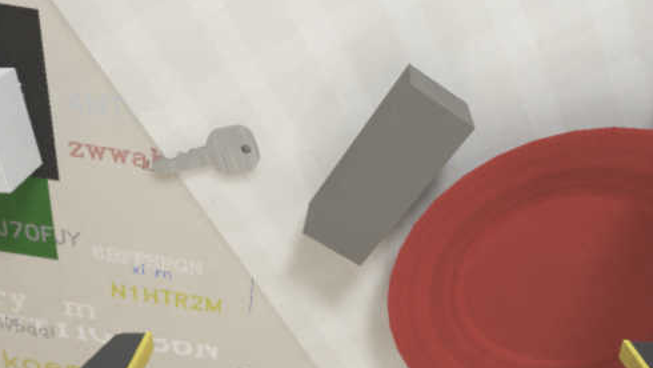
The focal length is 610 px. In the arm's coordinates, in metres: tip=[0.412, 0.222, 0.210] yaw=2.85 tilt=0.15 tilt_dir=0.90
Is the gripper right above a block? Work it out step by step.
Block: pixel (388, 166)
Where the gripper would land: (385, 120)
Gap right in the picture: about 0.002 m
Gap up in the picture: about -0.017 m
Picture right, in the arm's axes = (cos(yaw), sin(yaw)) = (cos(2.85), sin(2.85)) = (-0.958, 0.287)
Picture up, in the arm's axes = (-sin(yaw), cos(yaw)) = (-0.287, -0.958)
Move = gap right * picture right + gap up * picture up = 0.002 * (-0.958, 0.287) + (-0.017) * (-0.287, -0.958) = (0.003, 0.017) m
Target = tip + move = (0.412, 0.222) + (0.003, 0.017) = (0.415, 0.239) m
Length of the move = sqrt(0.003^2 + 0.017^2) = 0.017 m
Lined up (within 0.02 m)? 0.017 < 0.02, so yes
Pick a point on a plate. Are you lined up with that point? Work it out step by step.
Plate: pixel (579, 275)
Where the gripper would land: (385, 120)
Gap right in the picture: about 0.091 m
Gap up in the picture: about -0.077 m
Picture right, in the arm's axes = (cos(yaw), sin(yaw)) = (cos(2.85), sin(2.85)) = (-0.958, 0.287)
Picture up, in the arm's axes = (-sin(yaw), cos(yaw)) = (-0.287, -0.958)
Move = gap right * picture right + gap up * picture up = 0.091 * (-0.958, 0.287) + (-0.077) * (-0.287, -0.958) = (-0.065, 0.100) m
Target = tip + move = (0.412, 0.222) + (-0.065, 0.100) = (0.347, 0.322) m
Length of the move = sqrt((-0.065)^2 + 0.100^2) = 0.119 m
Lined up (within 0.02 m)? 0.119 >= 0.02, so no
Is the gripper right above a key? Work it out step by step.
Key: pixel (217, 154)
Where the gripper would land: (385, 120)
Gap right in the picture: about -0.068 m
Gap up in the picture: about -0.025 m
Picture right, in the arm's axes = (cos(yaw), sin(yaw)) = (cos(2.85), sin(2.85)) = (-0.958, 0.287)
Picture up, in the arm's axes = (-sin(yaw), cos(yaw)) = (-0.287, -0.958)
Move = gap right * picture right + gap up * picture up = -0.068 * (-0.958, 0.287) + (-0.025) * (-0.287, -0.958) = (0.072, 0.004) m
Target = tip + move = (0.412, 0.222) + (0.072, 0.004) = (0.484, 0.226) m
Length of the move = sqrt(0.072^2 + 0.004^2) = 0.072 m
Lined up (within 0.02 m)? 0.072 >= 0.02, so no
